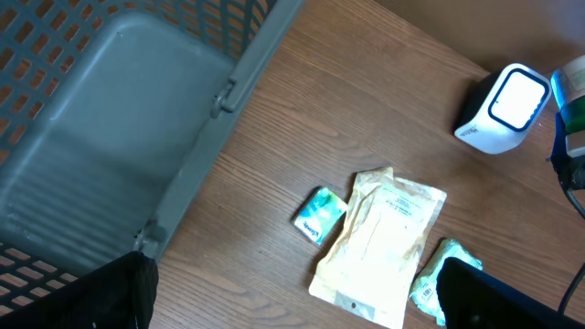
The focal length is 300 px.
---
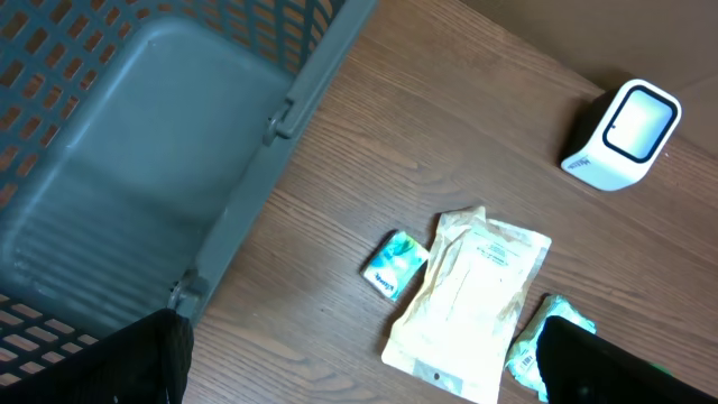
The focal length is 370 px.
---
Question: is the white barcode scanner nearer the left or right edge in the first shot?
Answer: right

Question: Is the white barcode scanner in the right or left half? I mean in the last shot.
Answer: right

